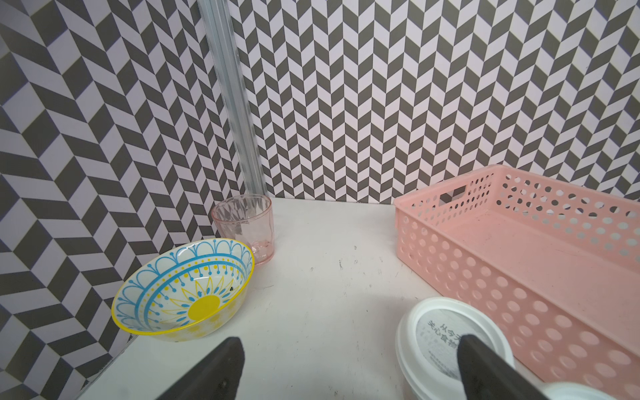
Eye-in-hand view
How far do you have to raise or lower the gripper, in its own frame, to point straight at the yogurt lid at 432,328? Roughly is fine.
Down: 0.05m.
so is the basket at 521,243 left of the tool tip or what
Nope.
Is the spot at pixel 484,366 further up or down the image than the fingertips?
Down.
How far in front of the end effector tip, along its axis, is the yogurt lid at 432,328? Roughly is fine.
About 0.04m.
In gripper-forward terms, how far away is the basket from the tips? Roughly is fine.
About 0.22m.
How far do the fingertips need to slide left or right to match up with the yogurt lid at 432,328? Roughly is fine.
Right: 0.07m.
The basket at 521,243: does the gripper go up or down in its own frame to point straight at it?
Down.
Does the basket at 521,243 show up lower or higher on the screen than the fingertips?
Higher.
